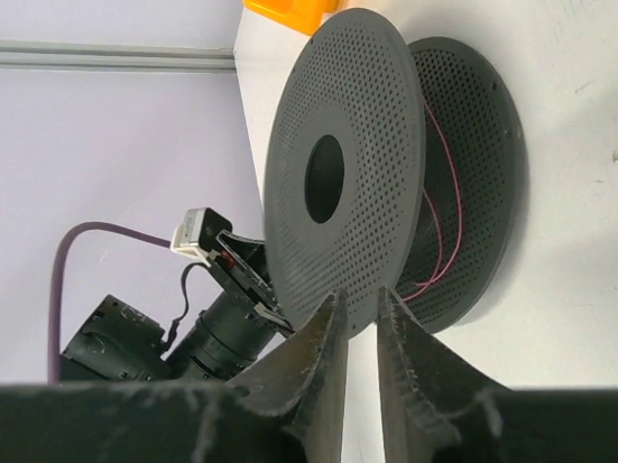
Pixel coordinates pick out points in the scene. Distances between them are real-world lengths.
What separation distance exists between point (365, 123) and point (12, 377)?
2.174ft

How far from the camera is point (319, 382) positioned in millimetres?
77

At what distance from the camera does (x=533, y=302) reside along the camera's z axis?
0.817 ft

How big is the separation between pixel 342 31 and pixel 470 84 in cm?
8.2

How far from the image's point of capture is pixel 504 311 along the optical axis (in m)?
0.271

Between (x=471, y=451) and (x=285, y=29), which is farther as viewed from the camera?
(x=285, y=29)

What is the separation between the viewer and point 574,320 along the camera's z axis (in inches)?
8.80

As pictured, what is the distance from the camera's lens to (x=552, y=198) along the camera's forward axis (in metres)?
0.230

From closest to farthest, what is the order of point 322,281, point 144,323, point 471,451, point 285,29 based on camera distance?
point 471,451
point 322,281
point 144,323
point 285,29

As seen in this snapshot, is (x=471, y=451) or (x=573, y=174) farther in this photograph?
(x=573, y=174)

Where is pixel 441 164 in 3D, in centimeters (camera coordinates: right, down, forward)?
(8.4, -4.3, 29.8)

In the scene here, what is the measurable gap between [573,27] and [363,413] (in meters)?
0.392

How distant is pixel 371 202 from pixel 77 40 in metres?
0.720

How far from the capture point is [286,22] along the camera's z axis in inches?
16.71

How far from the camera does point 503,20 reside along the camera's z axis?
0.249 metres

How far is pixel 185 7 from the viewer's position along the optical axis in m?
0.757

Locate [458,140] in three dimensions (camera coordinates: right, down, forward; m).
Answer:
(0.090, -0.056, 0.283)

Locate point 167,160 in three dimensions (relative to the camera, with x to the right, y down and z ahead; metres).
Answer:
(-0.231, -0.117, 0.816)

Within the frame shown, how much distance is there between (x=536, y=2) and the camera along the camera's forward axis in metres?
0.226

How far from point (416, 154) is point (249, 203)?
0.632 metres

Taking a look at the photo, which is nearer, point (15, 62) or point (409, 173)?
point (409, 173)

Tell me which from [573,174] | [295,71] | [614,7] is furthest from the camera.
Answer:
[295,71]
